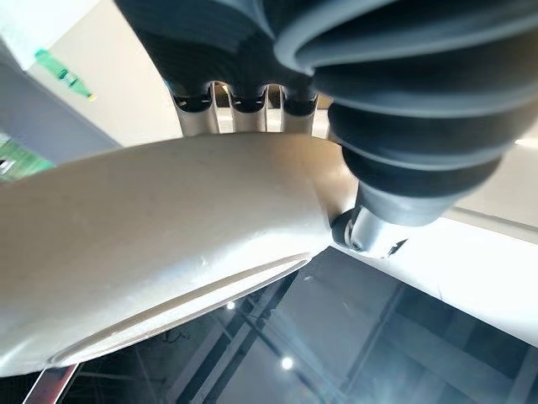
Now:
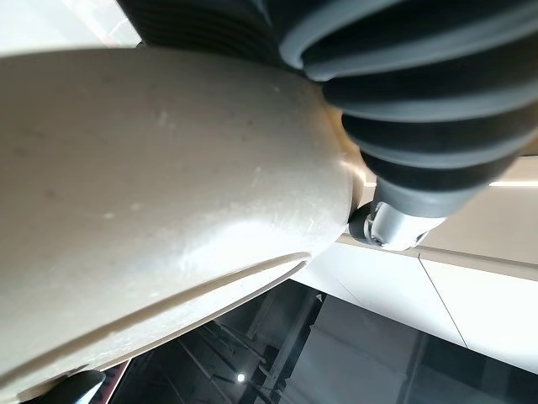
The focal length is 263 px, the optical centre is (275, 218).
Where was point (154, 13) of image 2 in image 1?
moved
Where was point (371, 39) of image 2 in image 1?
on the gripper
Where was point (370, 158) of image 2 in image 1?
on the gripper
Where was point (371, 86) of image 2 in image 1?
on the gripper
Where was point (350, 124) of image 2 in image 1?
on the gripper
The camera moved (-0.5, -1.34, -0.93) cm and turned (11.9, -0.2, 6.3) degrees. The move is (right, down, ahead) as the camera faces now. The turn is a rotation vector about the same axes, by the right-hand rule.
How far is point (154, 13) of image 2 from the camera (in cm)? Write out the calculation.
Match in image 1: it moved, so can't triangulate
Estimated depth ≈ 6.6 cm
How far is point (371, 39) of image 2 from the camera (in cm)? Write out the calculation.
Match in image 1: it moves with the camera, so can't triangulate
Estimated depth ≈ 5.1 cm
